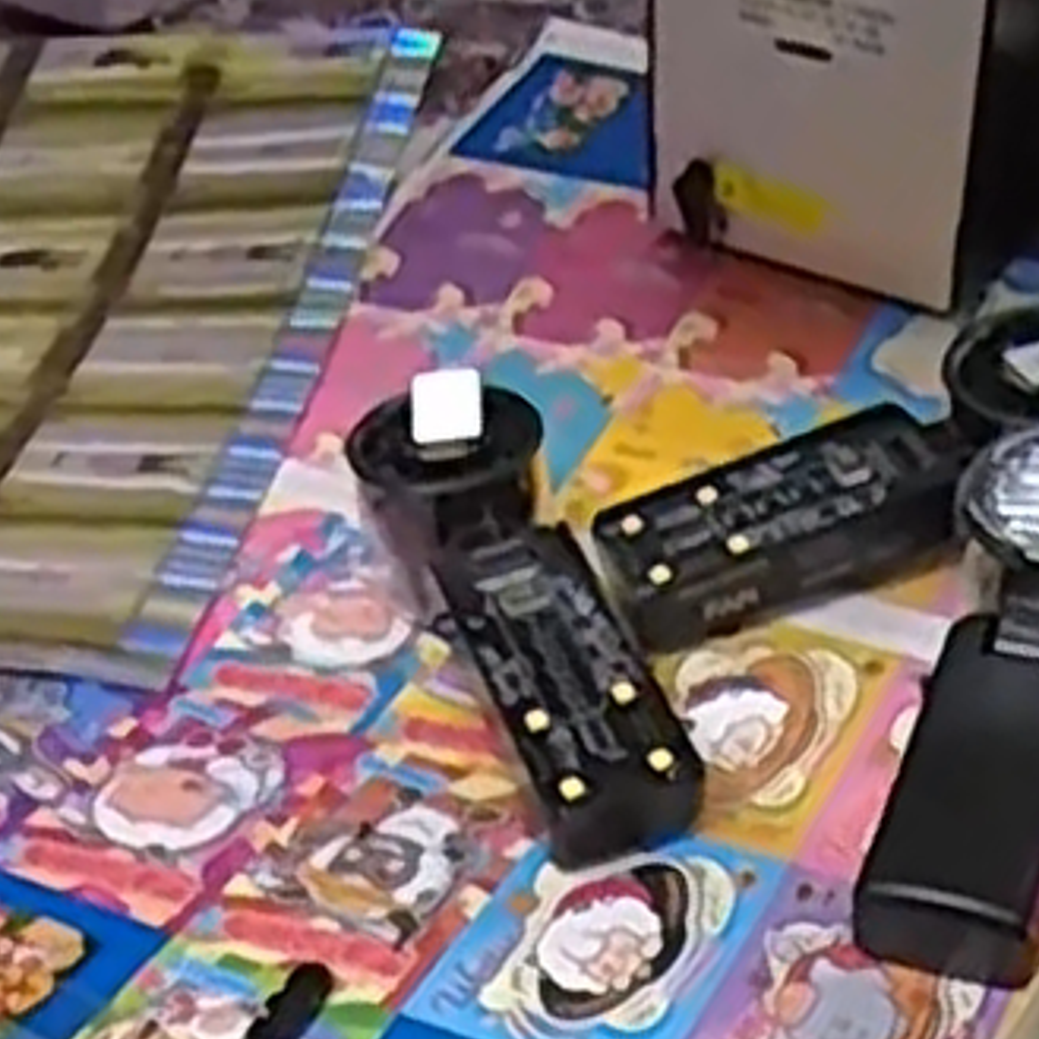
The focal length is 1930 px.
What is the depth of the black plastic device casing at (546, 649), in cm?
53.5
